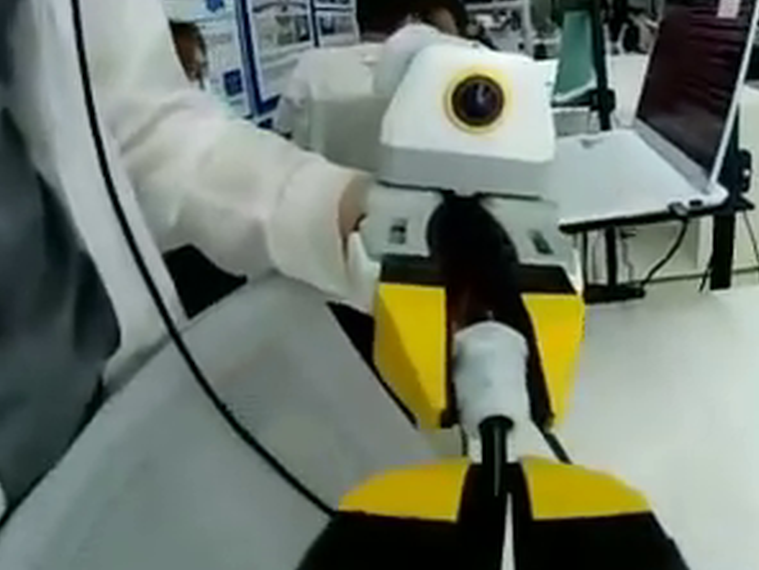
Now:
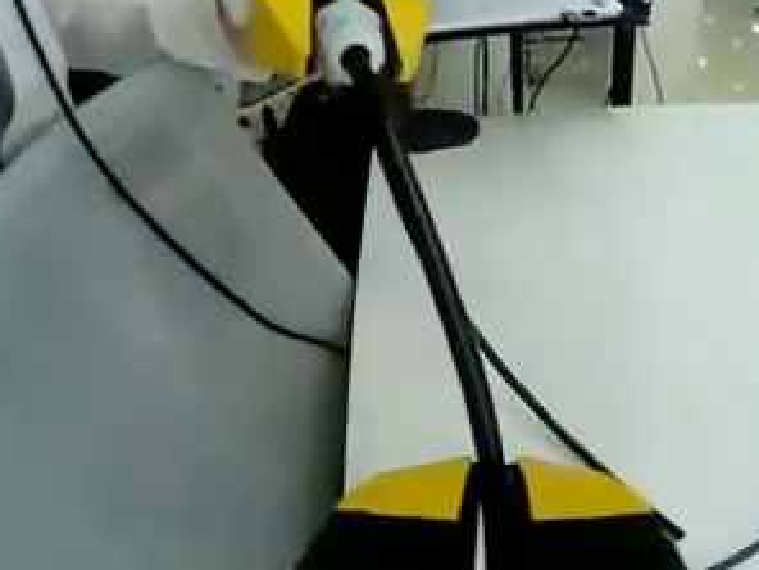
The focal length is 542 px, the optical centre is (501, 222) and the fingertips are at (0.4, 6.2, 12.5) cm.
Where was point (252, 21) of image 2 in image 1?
[377, 319]
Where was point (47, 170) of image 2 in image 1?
[156, 401]
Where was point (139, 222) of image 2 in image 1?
[254, 455]
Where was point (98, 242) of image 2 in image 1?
[210, 475]
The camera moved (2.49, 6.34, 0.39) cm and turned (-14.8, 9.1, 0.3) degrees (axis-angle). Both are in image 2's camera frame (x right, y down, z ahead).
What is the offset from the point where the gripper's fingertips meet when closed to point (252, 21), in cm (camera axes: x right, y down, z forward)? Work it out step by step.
Match in image 1: (377, 319)
Lens distortion: too large to triangulate
Depth ≈ 18.4 cm
Right of the camera ≈ -9.6 cm
Down from the camera ≈ -7.8 cm
Offset = (right, down, depth) - fingertips = (-9.6, -7.8, 18.4) - (0.4, 6.2, 12.5) = (-10.0, -14.0, 5.9) cm
Is that point where the fingertips would close? no
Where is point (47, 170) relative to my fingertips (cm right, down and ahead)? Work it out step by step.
Match in image 1: (156, 401)
Lens distortion: too large to triangulate
Depth ≈ 20.6 cm
Right of the camera ≈ -23.5 cm
Down from the camera ≈ -2.7 cm
Offset = (right, down, depth) - fingertips = (-23.5, -2.7, 20.6) - (0.4, 6.2, 12.5) = (-23.9, -8.9, 8.1) cm
Is that point where the fingertips would close? no
